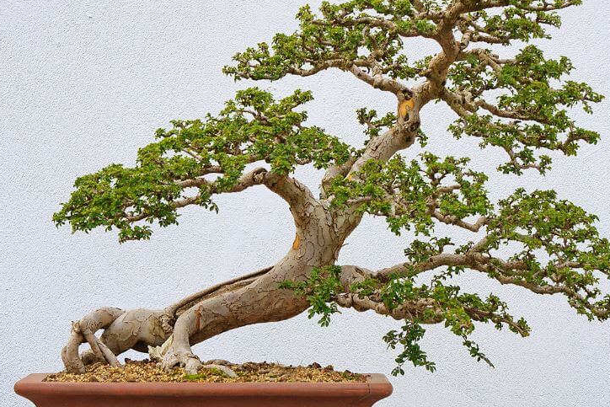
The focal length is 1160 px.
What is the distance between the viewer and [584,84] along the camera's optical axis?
277 centimetres

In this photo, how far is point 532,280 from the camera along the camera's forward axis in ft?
8.63

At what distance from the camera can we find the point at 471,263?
2694 millimetres

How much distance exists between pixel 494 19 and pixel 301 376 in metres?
0.95

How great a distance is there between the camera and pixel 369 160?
105 inches

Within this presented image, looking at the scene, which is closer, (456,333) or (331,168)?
(456,333)

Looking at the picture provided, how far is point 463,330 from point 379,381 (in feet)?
0.74

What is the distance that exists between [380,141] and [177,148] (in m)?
0.54

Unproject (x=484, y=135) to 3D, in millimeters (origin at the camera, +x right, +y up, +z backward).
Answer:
(417, 159, -2706)

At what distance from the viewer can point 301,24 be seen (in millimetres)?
2800

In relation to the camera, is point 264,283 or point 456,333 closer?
point 456,333

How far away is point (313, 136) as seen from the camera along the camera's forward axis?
2678 mm

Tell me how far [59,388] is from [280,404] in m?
0.48

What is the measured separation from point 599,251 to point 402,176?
48 centimetres

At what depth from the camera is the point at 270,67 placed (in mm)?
2818

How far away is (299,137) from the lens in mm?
2668

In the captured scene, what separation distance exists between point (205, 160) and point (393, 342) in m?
0.60

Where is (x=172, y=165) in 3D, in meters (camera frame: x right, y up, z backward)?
(-0.30, 0.09, -2.63)

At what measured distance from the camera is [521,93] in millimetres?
2702

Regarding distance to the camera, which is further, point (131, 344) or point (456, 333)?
point (131, 344)

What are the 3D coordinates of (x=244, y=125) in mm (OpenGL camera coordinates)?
(-140, 181, -2679)
